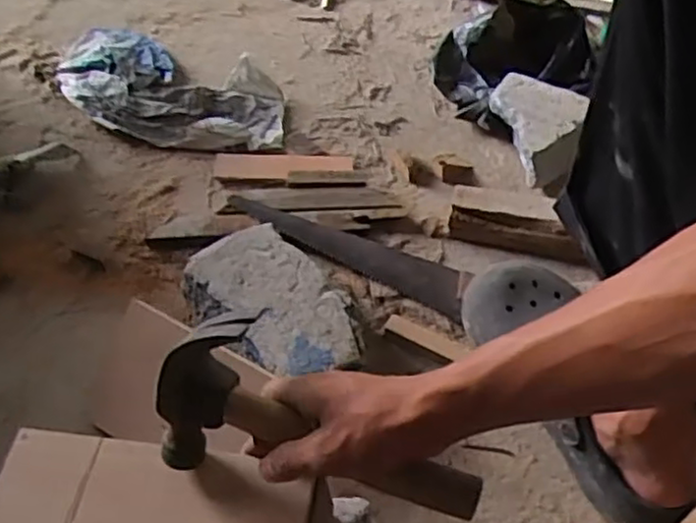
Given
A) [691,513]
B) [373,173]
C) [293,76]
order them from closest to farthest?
[691,513], [373,173], [293,76]

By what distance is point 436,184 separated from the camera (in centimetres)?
90.0

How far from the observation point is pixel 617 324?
1.149 ft

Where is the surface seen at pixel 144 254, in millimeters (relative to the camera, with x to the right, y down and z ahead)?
(-239, -9, 844)

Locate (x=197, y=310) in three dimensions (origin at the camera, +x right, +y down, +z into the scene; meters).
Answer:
(-0.163, 0.053, 0.780)

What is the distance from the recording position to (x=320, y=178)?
87.2 cm

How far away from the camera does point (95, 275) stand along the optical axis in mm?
823

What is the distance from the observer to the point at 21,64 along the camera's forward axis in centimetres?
106.0

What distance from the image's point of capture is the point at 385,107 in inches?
38.26

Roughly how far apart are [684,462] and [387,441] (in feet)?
0.911

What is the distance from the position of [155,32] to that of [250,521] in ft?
2.792

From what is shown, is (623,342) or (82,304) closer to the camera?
(623,342)

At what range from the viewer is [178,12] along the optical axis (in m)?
1.130

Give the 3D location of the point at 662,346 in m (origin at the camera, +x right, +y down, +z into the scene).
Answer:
(0.148, 0.040, 0.339)

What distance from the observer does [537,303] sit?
678 mm

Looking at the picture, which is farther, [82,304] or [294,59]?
[294,59]

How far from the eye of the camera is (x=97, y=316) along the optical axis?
0.800 metres

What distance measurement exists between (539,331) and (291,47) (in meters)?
0.788

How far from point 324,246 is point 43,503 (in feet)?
1.378

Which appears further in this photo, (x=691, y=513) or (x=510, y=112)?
(x=510, y=112)

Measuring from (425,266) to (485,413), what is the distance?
0.402 meters

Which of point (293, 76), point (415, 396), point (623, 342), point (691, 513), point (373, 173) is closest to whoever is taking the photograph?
point (623, 342)

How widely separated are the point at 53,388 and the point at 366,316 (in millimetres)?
351
